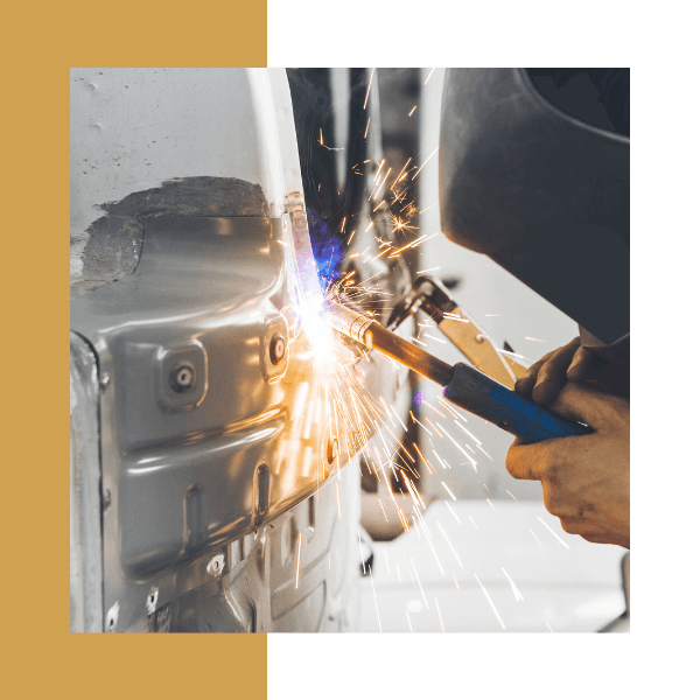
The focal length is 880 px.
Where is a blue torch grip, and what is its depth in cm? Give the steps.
Location: (506, 407)
Edges: (450, 382), (587, 434)
Size in the image = sqrt((587 - 450)**2 + (434 - 382)**2) = 147 px
Physical size ~ 10.6 cm
Distance from the camera = focal length * physical size / size in the image = 880 * 10.6 / 147 = 63.5 cm
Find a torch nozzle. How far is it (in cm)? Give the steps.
Location: (386, 342)
Edges: (326, 308), (450, 378)
Size in the image = sqrt((450 - 326)**2 + (378 - 308)**2) = 142 px
Physical size ~ 10.3 cm
Distance from the camera = focal length * physical size / size in the image = 880 * 10.3 / 142 = 63.8 cm
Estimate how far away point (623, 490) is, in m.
0.66
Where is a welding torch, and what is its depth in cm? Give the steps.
Location: (457, 382)
Edges: (324, 309), (588, 433)
Size in the image = sqrt((588 - 324)**2 + (433 - 309)**2) = 292 px
Physical size ~ 21.1 cm
Distance from the camera = focal length * physical size / size in the image = 880 * 21.1 / 292 = 63.6 cm
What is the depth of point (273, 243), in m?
0.59
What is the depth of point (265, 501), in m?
0.59
